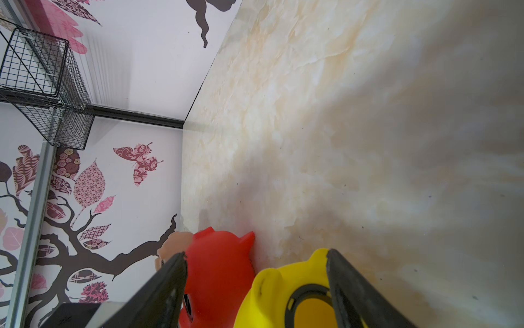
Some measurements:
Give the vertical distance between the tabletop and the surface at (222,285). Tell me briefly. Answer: Its height is 6.4cm.
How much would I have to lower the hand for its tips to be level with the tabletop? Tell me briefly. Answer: The tips are 10.1cm up.
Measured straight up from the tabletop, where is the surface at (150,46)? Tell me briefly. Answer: Its height is 15.9cm.
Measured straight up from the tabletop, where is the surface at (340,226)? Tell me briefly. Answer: It's 0.0cm up.
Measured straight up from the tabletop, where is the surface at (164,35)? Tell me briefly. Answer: It's 12.8cm up.
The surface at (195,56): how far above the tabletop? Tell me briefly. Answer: Its height is 3.9cm.
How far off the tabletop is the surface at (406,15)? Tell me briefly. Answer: It's 0.0cm up.
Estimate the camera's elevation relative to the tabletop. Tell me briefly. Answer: It's 15.5cm up.
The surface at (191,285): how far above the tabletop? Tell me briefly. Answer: It's 9.7cm up.
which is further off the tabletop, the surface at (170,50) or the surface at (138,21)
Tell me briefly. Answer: The surface at (138,21) is higher.
